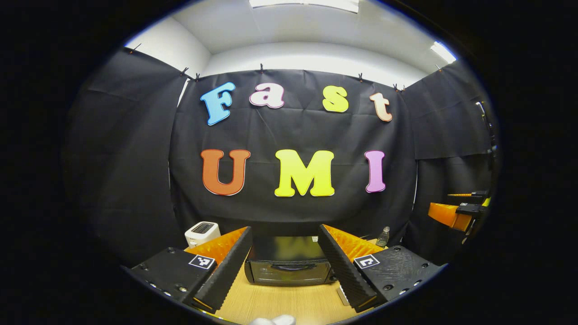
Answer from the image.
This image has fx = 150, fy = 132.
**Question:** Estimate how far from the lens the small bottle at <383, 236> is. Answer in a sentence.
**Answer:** The small bottle at <383, 236> appears at a camera distance of 46cm.

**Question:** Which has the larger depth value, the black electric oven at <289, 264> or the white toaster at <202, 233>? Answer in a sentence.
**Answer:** When the black electric oven at <289, 264> and the white toaster at <202, 233> are compared by camera distance, the farther is the white toaster.

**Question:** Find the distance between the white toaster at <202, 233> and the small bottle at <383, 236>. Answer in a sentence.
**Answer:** The 3D distance between the white toaster at <202, 233> and the small bottle at <383, 236> comes to 80cm.

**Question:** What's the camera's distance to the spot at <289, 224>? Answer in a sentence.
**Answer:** The depth of the spot at <289, 224> is 71cm.

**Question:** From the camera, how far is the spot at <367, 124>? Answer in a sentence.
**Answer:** The spot at <367, 124> is at a depth of 79cm.

